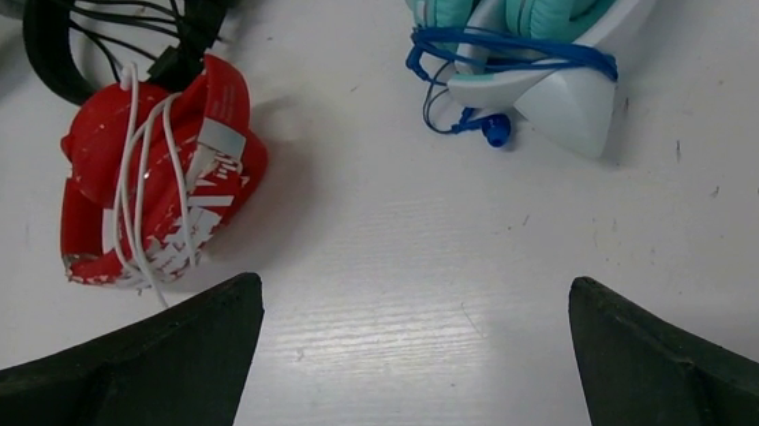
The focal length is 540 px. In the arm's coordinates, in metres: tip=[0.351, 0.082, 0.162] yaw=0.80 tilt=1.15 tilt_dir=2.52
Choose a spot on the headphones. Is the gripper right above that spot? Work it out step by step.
Headphones: at (223, 156)
Where the gripper would land: (512, 323)
Offset right in the image: about -0.135 m
Offset up in the image: about 0.081 m
Image right, in the arm's axes = (cos(yaw), sin(yaw)) = (cos(0.80), sin(0.80)) = (0.697, 0.717)
Image up, in the arm's axes = (-sin(yaw), cos(yaw)) = (-0.717, 0.697)
Move = offset right * image right + offset up * image up = -0.135 * (0.697, 0.717) + 0.081 * (-0.717, 0.697) = (-0.152, -0.040) m
New position = tip + move = (0.351, 0.082) + (-0.152, -0.040) = (0.199, 0.042) m
Distance to move = sqrt((-0.152)^2 + (-0.040)^2) = 0.157 m
Lined up (within 0.02 m)? 0.157 >= 0.02, so no
